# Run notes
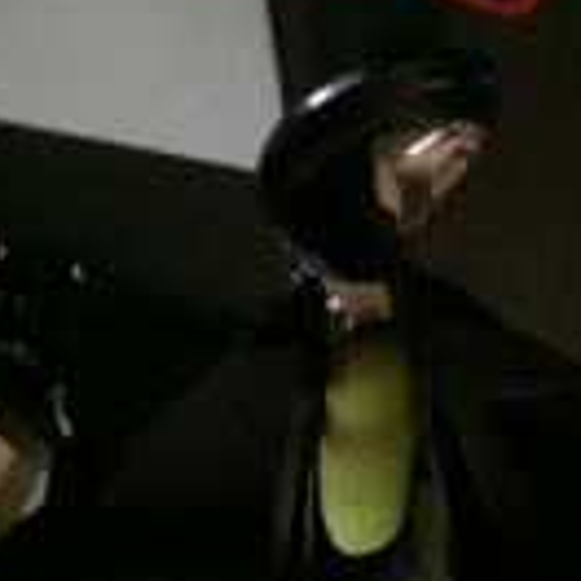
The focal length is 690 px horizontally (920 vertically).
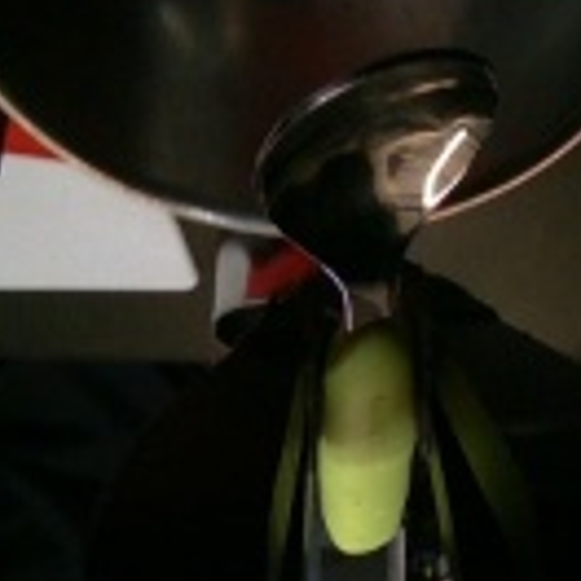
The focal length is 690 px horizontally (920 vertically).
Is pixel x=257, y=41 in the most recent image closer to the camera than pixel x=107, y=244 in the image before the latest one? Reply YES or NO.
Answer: YES
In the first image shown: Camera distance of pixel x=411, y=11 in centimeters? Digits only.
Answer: 23.7
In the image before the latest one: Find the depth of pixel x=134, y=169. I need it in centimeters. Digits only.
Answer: 35.5
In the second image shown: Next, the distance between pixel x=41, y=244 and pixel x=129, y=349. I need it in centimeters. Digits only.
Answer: 11.1
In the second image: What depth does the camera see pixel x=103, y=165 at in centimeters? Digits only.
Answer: 14.3
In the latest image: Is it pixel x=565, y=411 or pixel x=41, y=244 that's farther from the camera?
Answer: pixel x=41, y=244
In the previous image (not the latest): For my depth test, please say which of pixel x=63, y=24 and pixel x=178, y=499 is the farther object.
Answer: pixel x=63, y=24
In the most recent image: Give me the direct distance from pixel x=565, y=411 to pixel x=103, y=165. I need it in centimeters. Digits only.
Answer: 9.8
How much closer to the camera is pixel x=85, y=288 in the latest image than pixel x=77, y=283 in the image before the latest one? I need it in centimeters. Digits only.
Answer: 13.0
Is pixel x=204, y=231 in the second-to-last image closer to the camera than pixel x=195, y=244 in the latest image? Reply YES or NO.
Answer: NO
